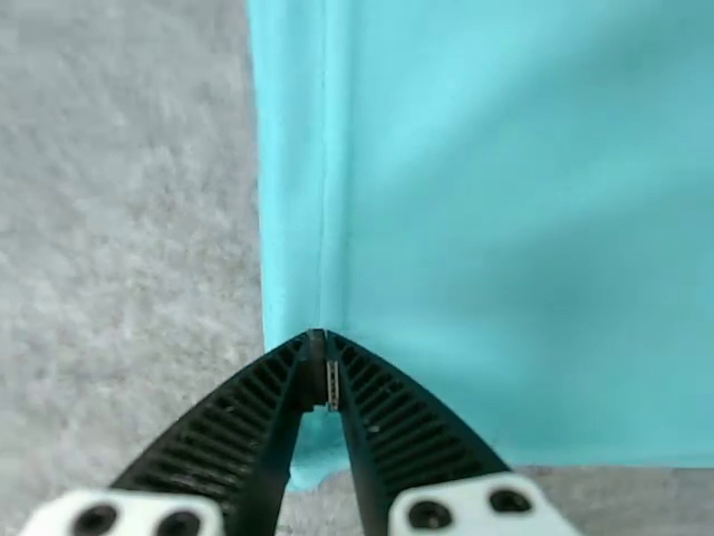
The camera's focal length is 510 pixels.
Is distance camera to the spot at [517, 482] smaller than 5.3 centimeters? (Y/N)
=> N
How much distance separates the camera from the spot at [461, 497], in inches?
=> 2.9 inches
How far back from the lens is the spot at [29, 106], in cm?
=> 12.4 centimeters
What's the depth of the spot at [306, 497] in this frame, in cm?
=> 16.7 centimeters
